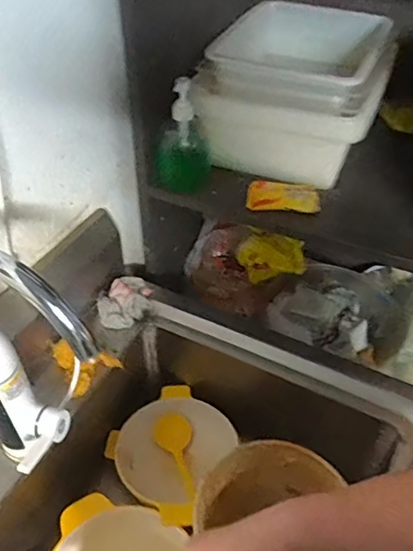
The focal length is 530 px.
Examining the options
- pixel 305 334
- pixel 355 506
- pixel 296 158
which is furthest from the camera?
pixel 305 334

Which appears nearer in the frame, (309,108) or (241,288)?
(309,108)

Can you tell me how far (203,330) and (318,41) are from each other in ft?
2.102

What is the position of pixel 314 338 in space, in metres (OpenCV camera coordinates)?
(0.217, 0.126, 1.070)

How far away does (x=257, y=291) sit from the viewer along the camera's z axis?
1.100 meters

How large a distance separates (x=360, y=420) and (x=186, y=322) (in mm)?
298

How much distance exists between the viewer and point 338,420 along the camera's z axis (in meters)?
0.775

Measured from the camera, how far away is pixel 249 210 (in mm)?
827

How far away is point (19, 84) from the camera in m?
0.626

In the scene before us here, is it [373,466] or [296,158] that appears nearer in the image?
[373,466]

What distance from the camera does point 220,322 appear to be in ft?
2.821

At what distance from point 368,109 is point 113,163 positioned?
400mm

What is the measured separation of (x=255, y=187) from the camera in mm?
848

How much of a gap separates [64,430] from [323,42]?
2.881 ft

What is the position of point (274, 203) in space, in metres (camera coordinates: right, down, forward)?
(0.105, -0.111, 0.822)

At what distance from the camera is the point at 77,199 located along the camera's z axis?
0.801 metres

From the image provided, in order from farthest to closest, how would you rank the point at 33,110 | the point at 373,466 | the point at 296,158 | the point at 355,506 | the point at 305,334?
the point at 305,334
the point at 296,158
the point at 373,466
the point at 33,110
the point at 355,506

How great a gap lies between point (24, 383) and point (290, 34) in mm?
874

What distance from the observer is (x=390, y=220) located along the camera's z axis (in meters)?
0.901

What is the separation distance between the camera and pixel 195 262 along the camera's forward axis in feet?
3.611

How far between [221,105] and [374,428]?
53.0 cm

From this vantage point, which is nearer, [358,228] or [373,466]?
[373,466]

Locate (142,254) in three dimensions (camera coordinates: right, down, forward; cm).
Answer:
(-12.2, -4.0, 100.1)
